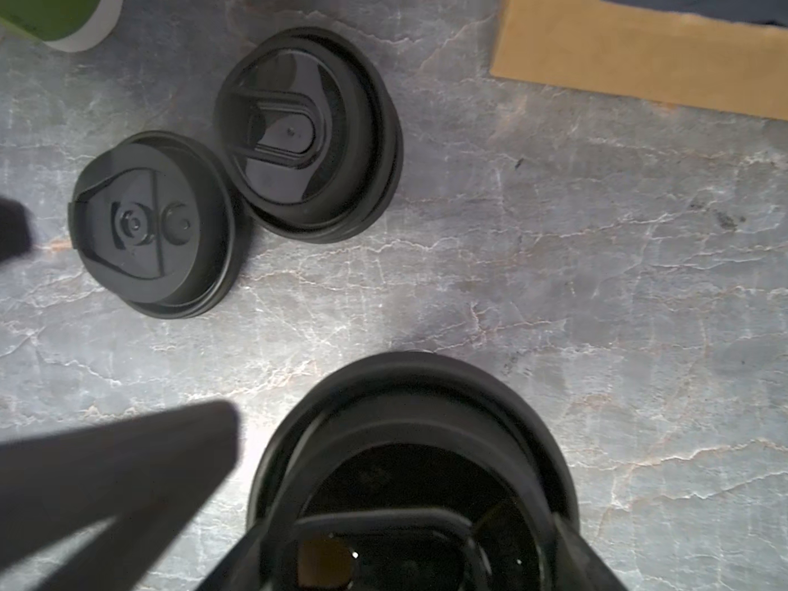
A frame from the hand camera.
**Is the black lid at (156, 221) within a radius of 70 mm around the gripper fingertips? Return a boolean.**
false

